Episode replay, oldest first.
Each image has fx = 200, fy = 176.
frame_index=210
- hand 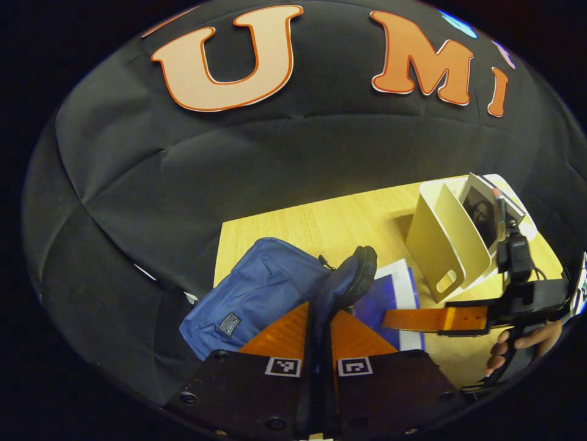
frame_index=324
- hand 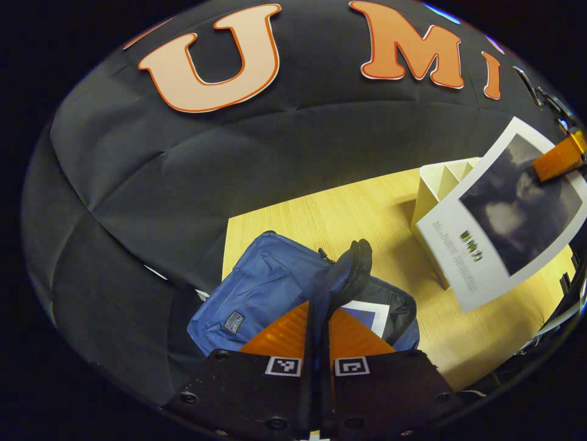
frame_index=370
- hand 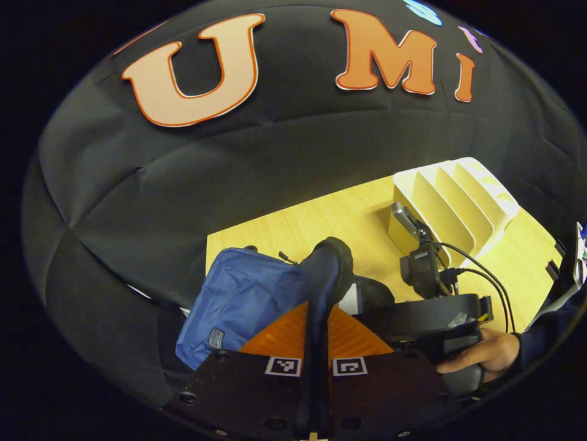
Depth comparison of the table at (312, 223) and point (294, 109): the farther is the table at (312, 223).
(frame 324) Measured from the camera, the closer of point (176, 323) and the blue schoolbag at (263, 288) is the blue schoolbag at (263, 288).
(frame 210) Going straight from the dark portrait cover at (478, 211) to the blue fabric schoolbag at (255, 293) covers 51.2 cm.
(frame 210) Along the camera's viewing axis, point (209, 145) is 42.3 cm out.
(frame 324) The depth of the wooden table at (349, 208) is 57.6 cm.
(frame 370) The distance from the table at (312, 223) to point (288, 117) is 35.6 cm.
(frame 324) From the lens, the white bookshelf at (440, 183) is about 37.3 cm away.
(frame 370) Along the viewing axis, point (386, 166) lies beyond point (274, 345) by 55.6 cm.
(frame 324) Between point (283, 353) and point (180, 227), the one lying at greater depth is point (180, 227).
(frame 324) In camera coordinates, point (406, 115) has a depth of 40.6 cm.
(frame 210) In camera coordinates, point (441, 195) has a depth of 37.8 cm.
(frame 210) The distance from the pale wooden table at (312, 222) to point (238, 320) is 38.9 cm.
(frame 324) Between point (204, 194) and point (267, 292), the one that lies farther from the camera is point (204, 194).
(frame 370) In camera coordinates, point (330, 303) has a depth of 12.7 cm.
